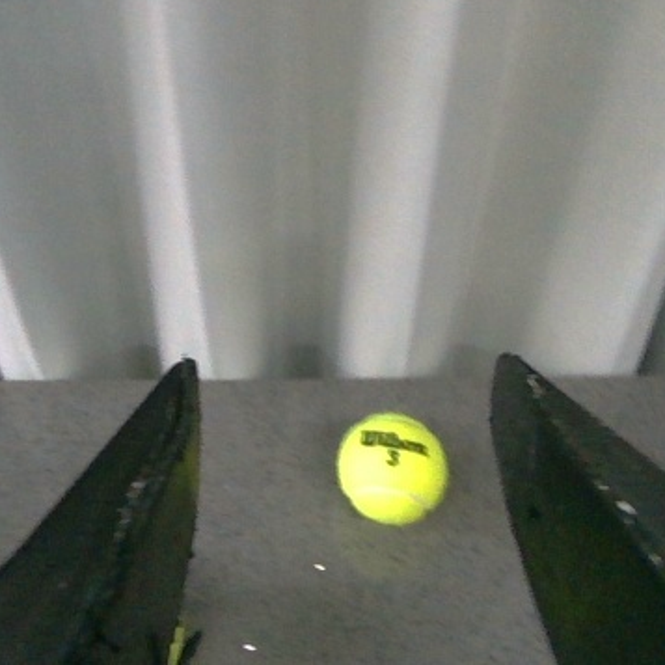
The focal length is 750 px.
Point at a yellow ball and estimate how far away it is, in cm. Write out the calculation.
Position in the image: (392, 464)
Edge pixels: (359, 421), (424, 514)
Size in pixels = √((424 − 359)² + (514 − 421)²) = 113 px
Real size ≈ 7.2 cm
Depth = focal length × real size / size in pixels = 750 × 7.2 / 113 = 47.8 cm
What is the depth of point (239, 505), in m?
0.512
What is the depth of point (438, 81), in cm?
45.1
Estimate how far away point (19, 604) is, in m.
0.060
